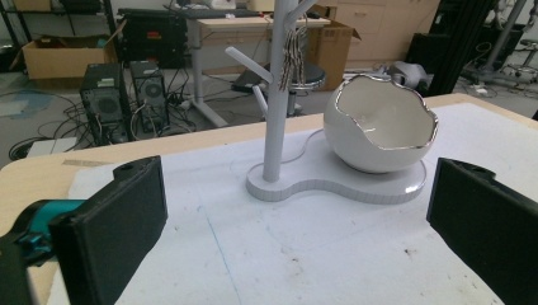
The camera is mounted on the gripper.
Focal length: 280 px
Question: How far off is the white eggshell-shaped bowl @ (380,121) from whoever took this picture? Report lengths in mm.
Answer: Maybe 397 mm.

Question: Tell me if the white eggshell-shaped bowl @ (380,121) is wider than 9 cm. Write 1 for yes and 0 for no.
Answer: 1

